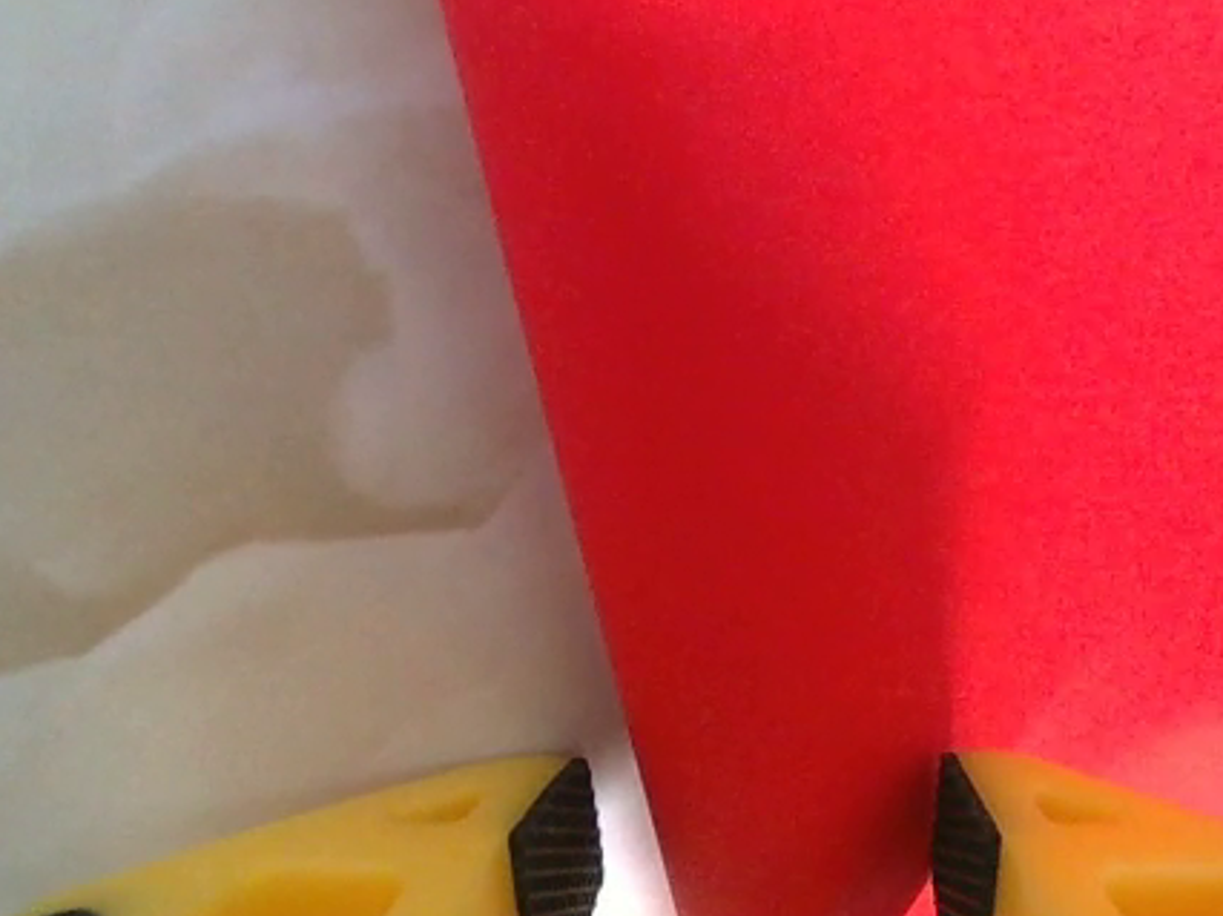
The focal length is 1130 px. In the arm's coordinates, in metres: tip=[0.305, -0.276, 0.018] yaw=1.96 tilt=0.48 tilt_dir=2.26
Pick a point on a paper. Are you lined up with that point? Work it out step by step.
Paper: pixel (997, 122)
Going straight down, the gripper lands at: (743, 783)
Error right in the picture: about 0.021 m
Error up in the picture: about 0.055 m
Picture right, in the arm's axes = (cos(yaw), sin(yaw)) = (cos(1.96), sin(1.96)) = (-0.379, 0.925)
Picture up, in the arm's axes = (-sin(yaw), cos(yaw)) = (-0.925, -0.379)
Move = error right * picture right + error up * picture up = 0.021 * (-0.379, 0.925) + 0.055 * (-0.925, -0.379) = (-0.059, -0.001) m
Goal = tip + move = (0.305, -0.276) + (-0.059, -0.001) = (0.246, -0.277) m
Length of the move = sqrt((-0.059)^2 + (-0.001)^2) = 0.059 m
Lined up (within 0.02 m)? 0.059 >= 0.02, so no
